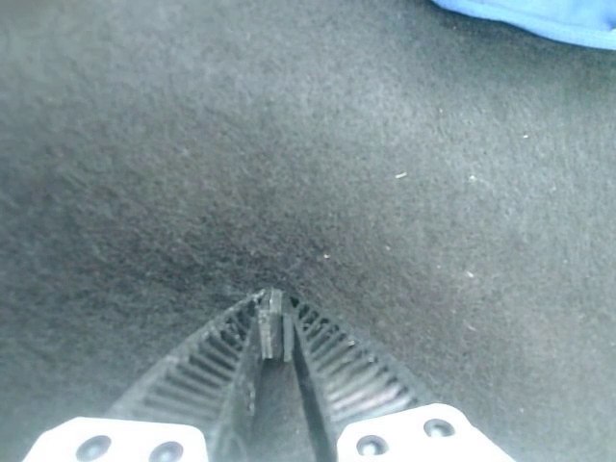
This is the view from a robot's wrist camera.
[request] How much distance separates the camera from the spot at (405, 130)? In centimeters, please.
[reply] Its depth is about 12.9 centimeters.
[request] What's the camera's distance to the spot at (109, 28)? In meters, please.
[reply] Depth: 0.118 meters.
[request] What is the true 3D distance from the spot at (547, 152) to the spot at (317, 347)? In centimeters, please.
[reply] ~9.5 centimeters
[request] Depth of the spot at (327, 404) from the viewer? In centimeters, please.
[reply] Depth: 8.4 centimeters.
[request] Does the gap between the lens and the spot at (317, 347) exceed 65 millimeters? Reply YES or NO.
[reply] YES
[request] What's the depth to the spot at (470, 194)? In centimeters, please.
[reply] It's roughly 13.1 centimeters from the lens.
